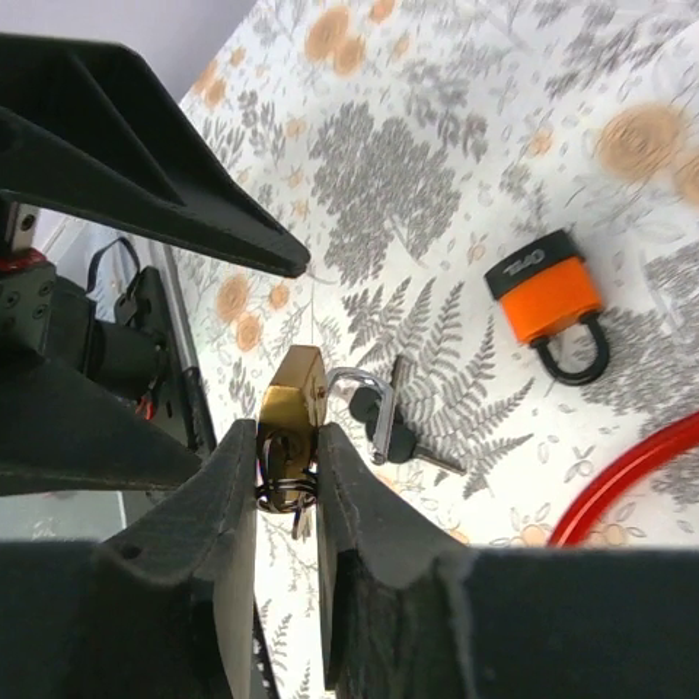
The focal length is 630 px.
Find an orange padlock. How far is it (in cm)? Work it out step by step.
Pixel: (542, 284)
Edges: (522, 247), (593, 381)
Size in the image = √((593 − 522)² + (381 − 247)²) = 152 px
Physical size ≈ 7.2 cm
Depth = focal length × physical size ÷ size in the image = 630 × 7.2 ÷ 152 = 29.8 cm
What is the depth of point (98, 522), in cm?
57.7
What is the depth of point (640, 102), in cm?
30.8
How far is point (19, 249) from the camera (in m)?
0.203
